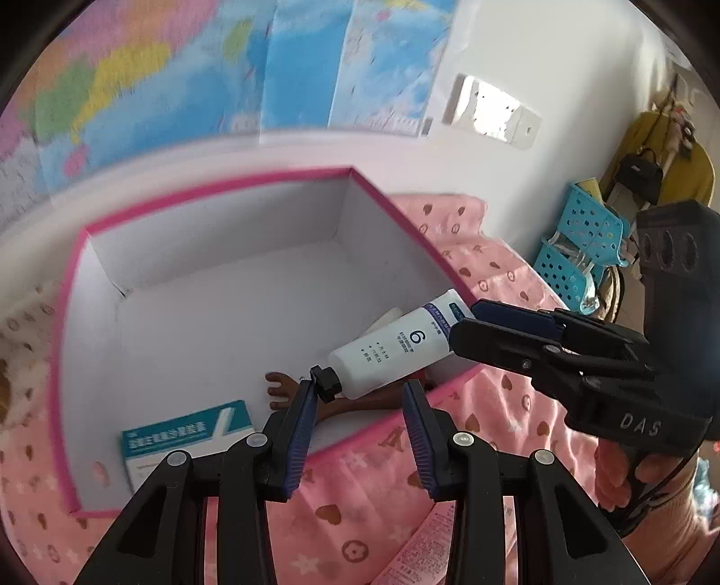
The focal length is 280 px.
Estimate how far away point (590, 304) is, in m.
0.71
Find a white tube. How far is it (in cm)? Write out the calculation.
Location: (387, 347)
Edges: (390, 321), (415, 371)
Apparent size = sqrt((415 - 390)**2 + (371 - 321)**2) = 56 px
Real size ~ 2.8 cm
Depth = focal length * real size / apparent size = 280 * 2.8 / 56 = 14.0 cm
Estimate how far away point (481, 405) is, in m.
0.25
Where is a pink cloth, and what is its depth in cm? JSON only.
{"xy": [509, 279], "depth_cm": 39.3}
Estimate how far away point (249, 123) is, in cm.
20.6
